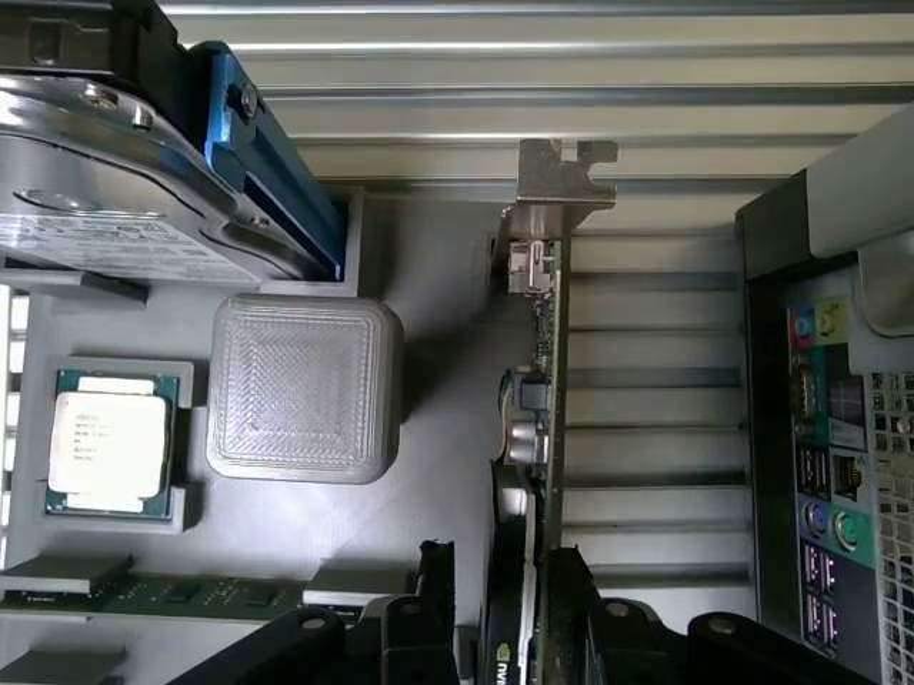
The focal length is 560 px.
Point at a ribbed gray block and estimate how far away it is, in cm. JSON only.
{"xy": [303, 387], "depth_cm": 8.4}
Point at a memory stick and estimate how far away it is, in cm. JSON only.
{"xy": [144, 591], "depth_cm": 20.5}
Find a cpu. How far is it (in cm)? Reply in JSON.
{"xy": [107, 444], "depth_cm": 20.8}
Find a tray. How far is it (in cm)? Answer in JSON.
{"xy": [430, 286], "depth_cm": 22.6}
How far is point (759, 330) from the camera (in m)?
0.215
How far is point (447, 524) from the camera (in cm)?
22.1
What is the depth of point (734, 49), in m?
0.240
